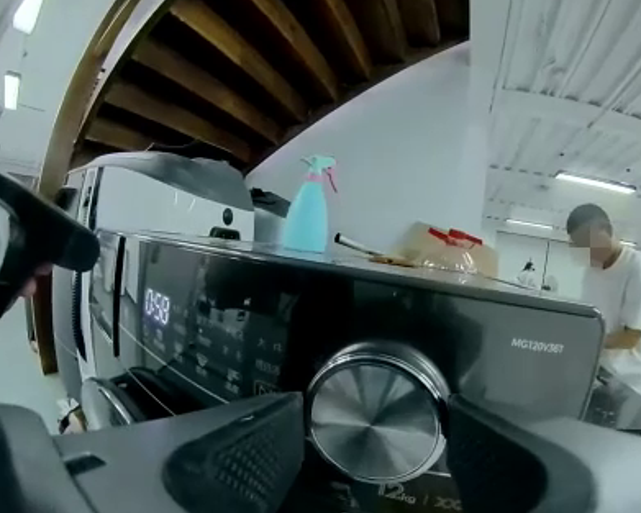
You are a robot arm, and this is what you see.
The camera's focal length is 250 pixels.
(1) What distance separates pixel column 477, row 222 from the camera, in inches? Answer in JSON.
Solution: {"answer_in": 79.7}
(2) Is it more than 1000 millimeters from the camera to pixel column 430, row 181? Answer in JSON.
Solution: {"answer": true}
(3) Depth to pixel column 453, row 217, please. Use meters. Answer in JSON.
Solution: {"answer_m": 1.520}
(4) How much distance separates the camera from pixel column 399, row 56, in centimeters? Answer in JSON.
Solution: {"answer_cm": 145.8}
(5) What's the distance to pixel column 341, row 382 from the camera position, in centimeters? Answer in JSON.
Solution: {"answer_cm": 8.8}
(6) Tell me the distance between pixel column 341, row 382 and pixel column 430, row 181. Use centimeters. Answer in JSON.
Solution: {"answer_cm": 174.9}
